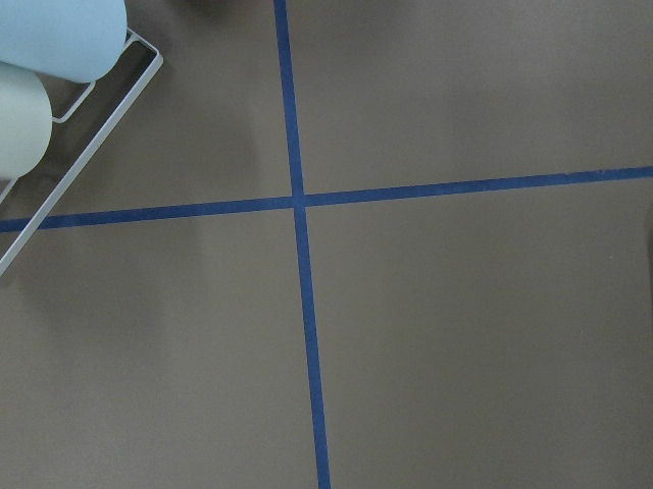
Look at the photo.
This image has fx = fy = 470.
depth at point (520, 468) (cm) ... 40.8
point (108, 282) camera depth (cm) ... 38.4
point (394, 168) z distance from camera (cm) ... 40.1
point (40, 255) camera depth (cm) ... 38.0
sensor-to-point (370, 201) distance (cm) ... 39.9
